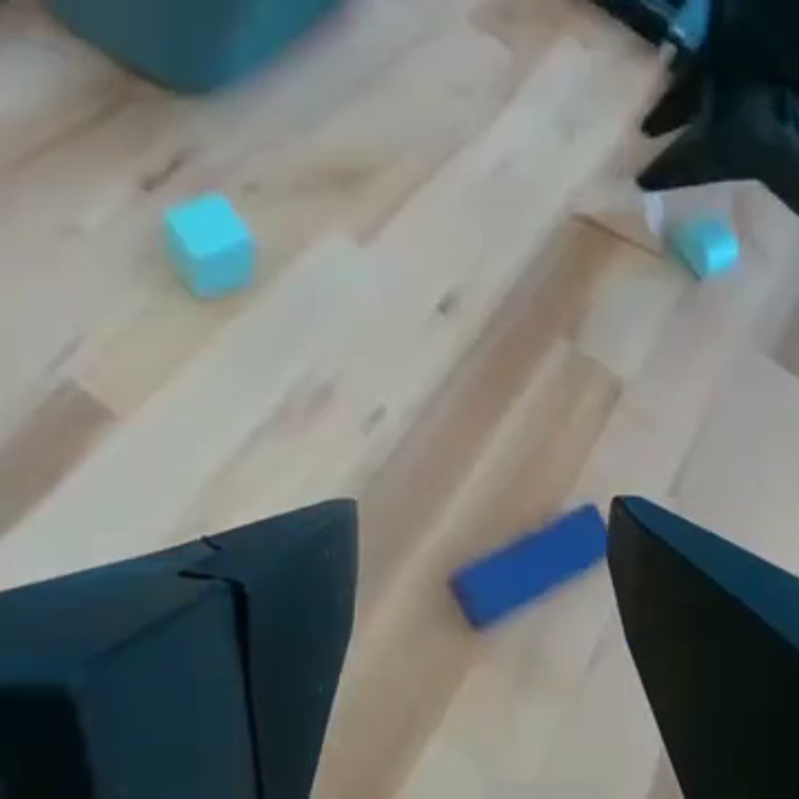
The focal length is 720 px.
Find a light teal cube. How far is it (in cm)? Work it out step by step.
Pixel: (211, 236)
Edge pixels: (196, 198), (228, 293)
Size in pixels = √((228 - 196)² + (293 - 198)²) = 100 px
Physical size ≈ 4.4 cm
Distance = focal length · physical size / size in pixels = 720 · 4.4 / 100 = 31.7 cm
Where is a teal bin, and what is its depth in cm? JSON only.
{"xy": [196, 43], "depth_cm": 35.5}
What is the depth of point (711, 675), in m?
0.076
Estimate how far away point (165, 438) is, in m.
0.301
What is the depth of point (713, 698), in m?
0.076
